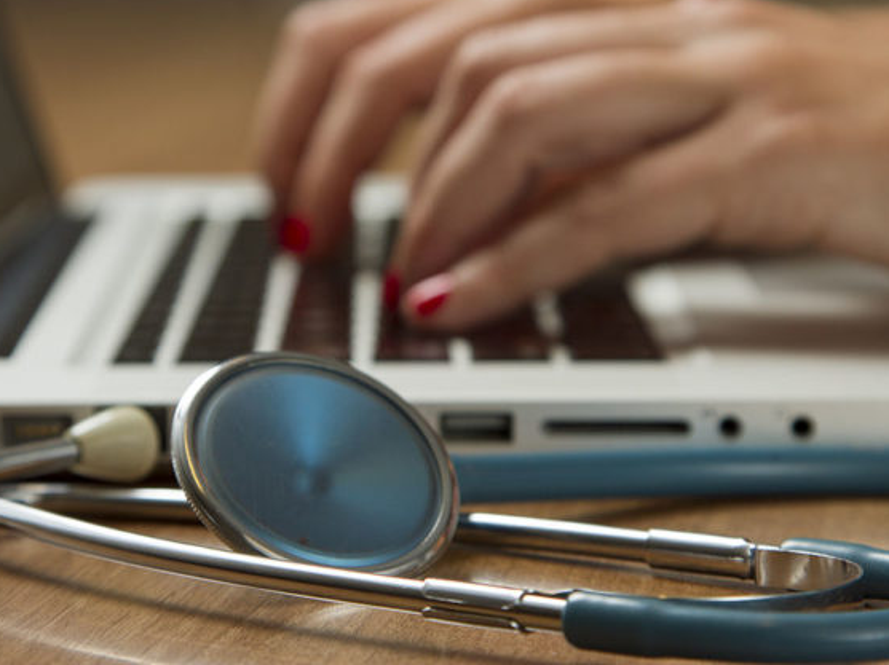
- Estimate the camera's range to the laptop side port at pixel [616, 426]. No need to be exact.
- ~387 mm
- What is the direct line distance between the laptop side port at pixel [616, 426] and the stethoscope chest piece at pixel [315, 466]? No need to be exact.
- ~69 mm
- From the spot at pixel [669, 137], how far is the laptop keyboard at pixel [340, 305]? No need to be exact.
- ~77 mm
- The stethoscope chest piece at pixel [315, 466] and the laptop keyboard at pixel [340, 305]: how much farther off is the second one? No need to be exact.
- ~117 mm
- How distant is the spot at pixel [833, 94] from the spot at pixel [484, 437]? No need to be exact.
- ~117 mm
